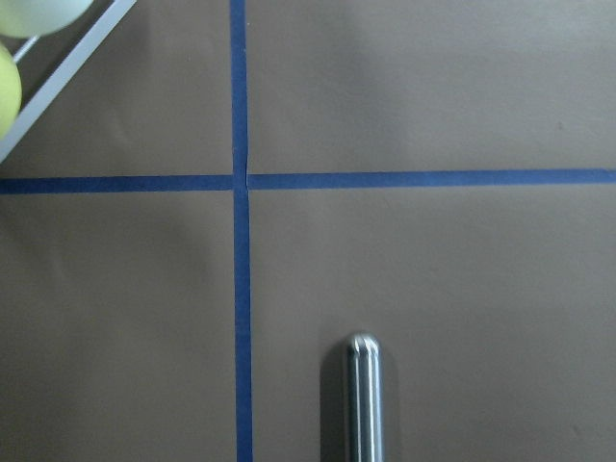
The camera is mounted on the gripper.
The depth of pixel (381, 112) is 29 centimetres.
Seen from the camera, pixel (409, 191) lies at a depth of 28 centimetres.
The distance separating pixel (381, 112) and pixel (409, 191) is roughly 5 centimetres.
In camera coordinates, pixel (413, 110) has a depth of 29 centimetres.
A string stretched from pixel (413, 110) to pixel (339, 161) would measure 6 centimetres.
